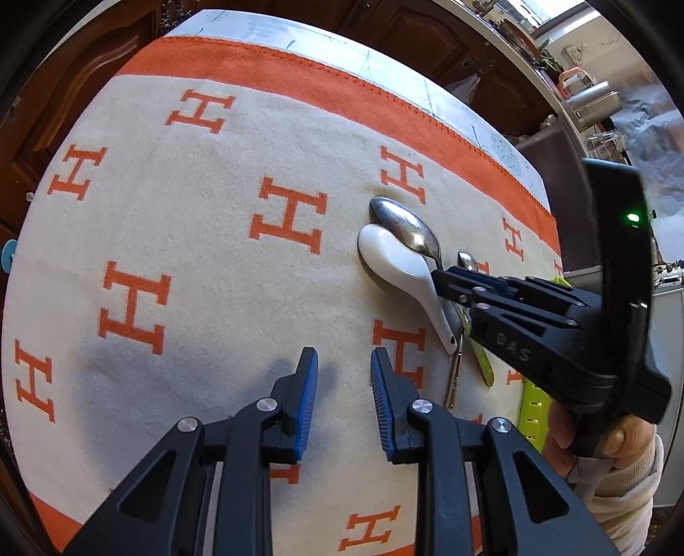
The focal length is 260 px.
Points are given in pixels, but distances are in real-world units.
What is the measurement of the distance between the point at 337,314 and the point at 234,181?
10.7 cm

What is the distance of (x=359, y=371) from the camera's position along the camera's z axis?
0.528 ft

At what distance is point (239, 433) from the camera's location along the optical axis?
6.3 cm

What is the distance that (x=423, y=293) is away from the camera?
0.174m

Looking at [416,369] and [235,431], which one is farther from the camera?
[416,369]

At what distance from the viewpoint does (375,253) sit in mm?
169

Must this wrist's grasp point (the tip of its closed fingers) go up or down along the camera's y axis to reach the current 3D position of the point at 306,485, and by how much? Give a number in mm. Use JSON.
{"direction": "down", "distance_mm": 91}

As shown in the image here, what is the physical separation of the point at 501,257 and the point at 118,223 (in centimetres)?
33.6

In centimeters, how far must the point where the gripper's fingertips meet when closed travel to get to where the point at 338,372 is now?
2.9

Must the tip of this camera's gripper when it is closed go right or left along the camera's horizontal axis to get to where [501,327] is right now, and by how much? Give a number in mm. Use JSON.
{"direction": "right", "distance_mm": 72}

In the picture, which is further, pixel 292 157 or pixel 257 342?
pixel 292 157

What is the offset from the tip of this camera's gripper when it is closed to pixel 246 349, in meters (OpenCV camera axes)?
(-0.052, -0.002, 0.006)

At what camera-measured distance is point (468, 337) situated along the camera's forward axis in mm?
203

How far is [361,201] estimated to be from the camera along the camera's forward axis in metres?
0.182

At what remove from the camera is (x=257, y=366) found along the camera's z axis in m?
0.137

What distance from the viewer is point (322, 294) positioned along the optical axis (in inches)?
6.27

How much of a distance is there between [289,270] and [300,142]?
0.098 metres

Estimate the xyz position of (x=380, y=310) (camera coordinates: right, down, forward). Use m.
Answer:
(0.027, 0.014, 0.174)

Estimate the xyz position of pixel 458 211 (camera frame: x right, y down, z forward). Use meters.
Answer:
(0.111, -0.073, 0.224)

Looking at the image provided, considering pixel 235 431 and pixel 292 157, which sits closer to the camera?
pixel 235 431

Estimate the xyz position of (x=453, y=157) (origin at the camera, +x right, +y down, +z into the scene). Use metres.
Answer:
(0.123, -0.144, 0.241)

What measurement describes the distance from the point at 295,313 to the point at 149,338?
3.43 inches

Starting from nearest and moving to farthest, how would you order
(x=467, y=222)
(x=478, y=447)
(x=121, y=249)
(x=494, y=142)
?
1. (x=478, y=447)
2. (x=121, y=249)
3. (x=467, y=222)
4. (x=494, y=142)

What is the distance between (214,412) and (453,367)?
17.6cm

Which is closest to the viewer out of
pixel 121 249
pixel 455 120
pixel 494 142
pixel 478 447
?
pixel 478 447

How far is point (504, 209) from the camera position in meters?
0.267

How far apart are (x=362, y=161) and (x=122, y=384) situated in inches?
8.83
